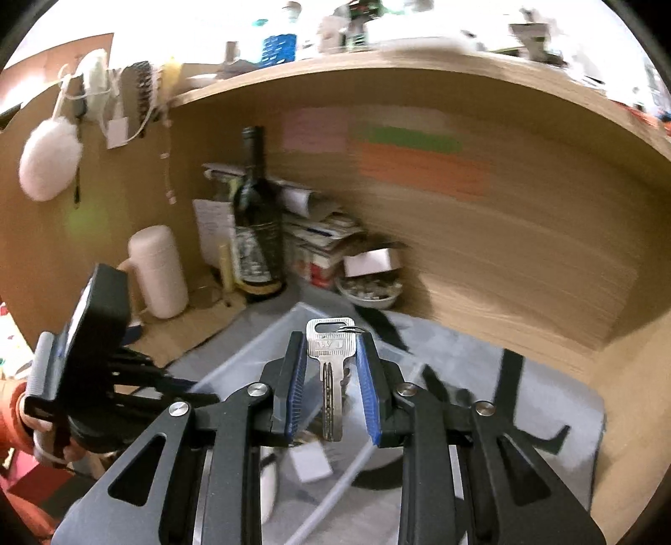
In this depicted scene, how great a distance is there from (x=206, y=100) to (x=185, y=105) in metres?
0.10

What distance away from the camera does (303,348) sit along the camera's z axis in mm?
114

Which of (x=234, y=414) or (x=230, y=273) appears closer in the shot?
(x=234, y=414)

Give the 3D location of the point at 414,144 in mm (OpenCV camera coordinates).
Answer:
(130, -204, 341)

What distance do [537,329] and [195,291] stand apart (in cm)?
64.1

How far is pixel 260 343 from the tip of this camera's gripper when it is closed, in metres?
0.16

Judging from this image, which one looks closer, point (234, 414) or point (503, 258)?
point (234, 414)

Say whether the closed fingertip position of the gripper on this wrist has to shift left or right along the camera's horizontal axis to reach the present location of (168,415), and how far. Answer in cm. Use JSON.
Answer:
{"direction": "left", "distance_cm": 5.1}

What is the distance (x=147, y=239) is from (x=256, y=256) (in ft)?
0.58

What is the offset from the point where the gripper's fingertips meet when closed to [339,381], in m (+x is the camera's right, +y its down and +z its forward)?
(0.004, 0.012, -0.014)

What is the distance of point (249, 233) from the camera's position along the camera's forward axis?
13.22 inches

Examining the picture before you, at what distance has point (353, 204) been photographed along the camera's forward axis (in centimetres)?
45.1

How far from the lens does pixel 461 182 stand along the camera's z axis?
1.076ft

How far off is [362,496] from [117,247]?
0.49 metres

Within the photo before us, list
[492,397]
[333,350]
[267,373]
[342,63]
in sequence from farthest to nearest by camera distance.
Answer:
[492,397]
[342,63]
[333,350]
[267,373]

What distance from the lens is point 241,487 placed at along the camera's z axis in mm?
42

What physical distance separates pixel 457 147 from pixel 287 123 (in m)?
0.33

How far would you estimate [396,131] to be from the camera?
0.35m

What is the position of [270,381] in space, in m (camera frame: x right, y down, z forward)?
(-0.022, 0.038, 0.089)

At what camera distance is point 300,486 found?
191mm

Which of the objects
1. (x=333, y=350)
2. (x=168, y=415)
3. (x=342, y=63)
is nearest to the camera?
(x=168, y=415)

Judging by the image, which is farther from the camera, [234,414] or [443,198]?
[443,198]

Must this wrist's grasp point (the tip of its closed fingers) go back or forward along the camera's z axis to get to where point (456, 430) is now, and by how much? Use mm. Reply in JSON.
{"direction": "back", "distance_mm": 67}

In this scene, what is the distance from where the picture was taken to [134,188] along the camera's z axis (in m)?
0.32

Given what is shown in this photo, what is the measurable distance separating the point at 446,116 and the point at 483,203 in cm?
13.9

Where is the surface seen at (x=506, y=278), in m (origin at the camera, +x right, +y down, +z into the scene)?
(0.283, 0.001, 0.342)

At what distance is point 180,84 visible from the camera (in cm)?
28.0
